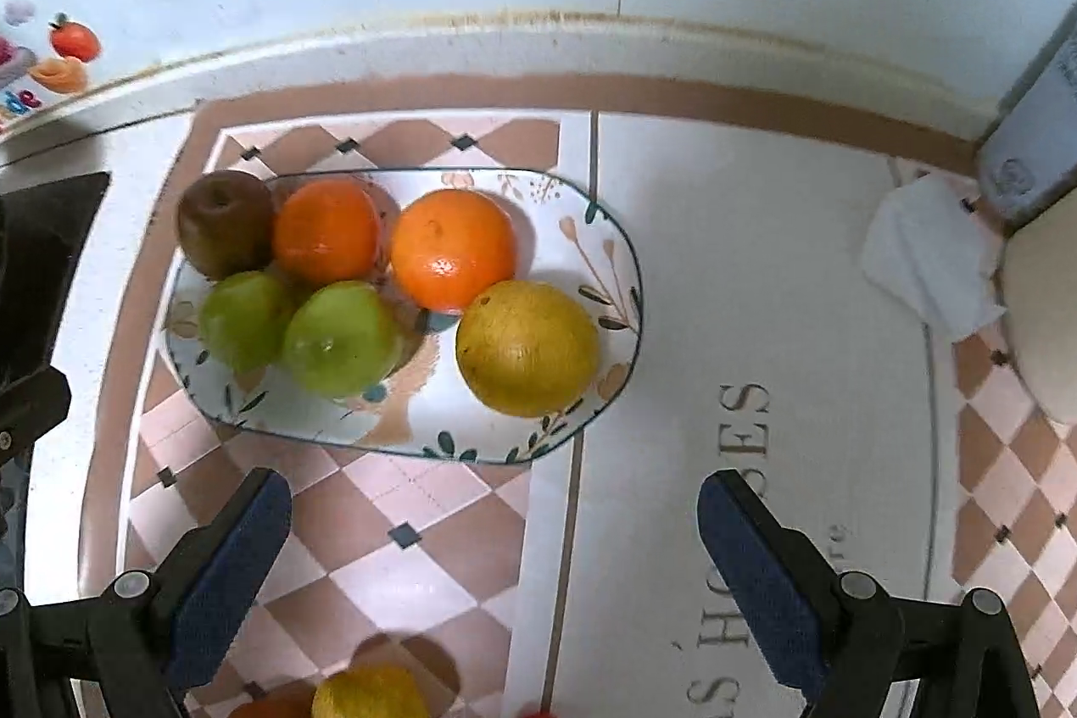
If the arm reached for the image centre instead of the apple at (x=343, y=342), which way would it need to shift to reach the apple, left or right?
=> left
If I want to set a napkin beside the round yellow lemon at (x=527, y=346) on the side facing the apple, which side of the round yellow lemon is that in the image, left or right?
=> left
